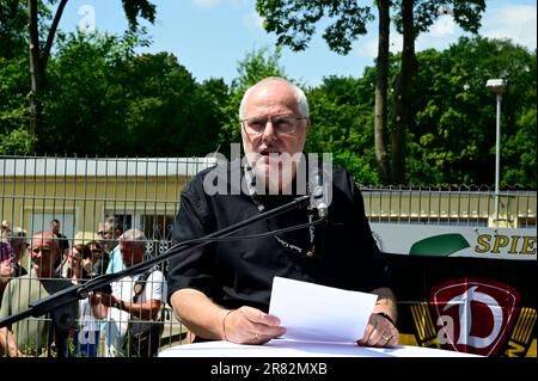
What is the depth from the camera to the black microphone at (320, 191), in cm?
222.3
